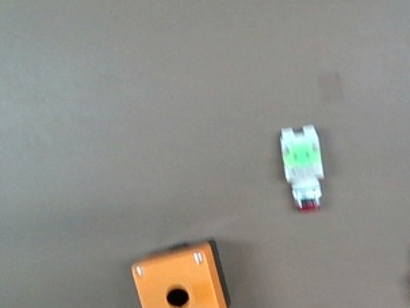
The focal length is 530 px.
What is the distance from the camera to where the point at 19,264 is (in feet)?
1.92

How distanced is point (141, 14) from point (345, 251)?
31.9 centimetres

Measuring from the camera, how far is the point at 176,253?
20.12 inches

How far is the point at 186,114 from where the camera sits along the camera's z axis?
0.55 meters

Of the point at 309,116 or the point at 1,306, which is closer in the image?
the point at 309,116

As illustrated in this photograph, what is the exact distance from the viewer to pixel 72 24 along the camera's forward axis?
56.4cm

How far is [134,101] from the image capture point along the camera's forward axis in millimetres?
557

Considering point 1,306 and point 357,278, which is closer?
point 357,278

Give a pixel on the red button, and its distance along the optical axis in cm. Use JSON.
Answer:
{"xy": [303, 165], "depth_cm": 50.7}

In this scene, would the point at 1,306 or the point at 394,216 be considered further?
the point at 1,306

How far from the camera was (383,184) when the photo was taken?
519 millimetres

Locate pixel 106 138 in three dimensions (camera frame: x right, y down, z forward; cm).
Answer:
(-9.9, -1.5, 56.4)

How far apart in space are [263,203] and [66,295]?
0.760 feet

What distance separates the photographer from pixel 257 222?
543 millimetres

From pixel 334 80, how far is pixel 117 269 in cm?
30.1

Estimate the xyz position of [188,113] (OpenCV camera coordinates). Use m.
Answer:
(-0.015, -0.041, 0.549)

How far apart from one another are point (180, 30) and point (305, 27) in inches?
4.92

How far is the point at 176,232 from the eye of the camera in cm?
55.7
